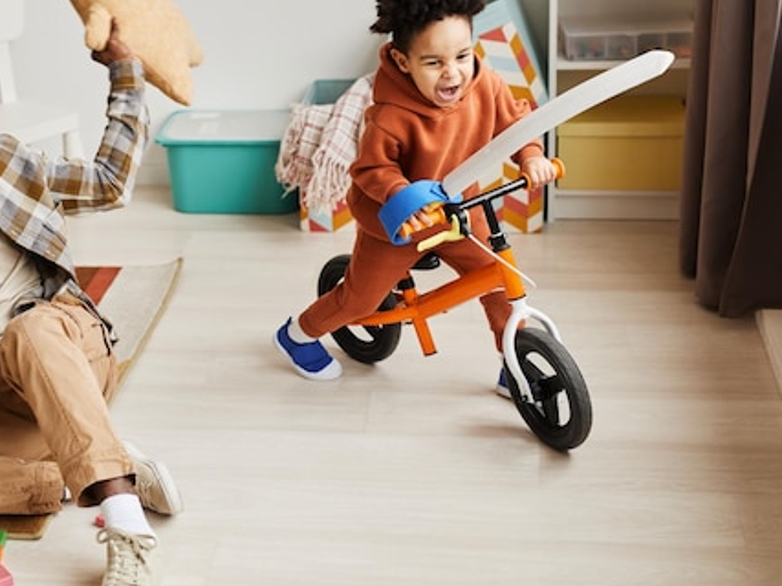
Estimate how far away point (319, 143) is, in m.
3.195
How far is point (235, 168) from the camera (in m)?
3.479
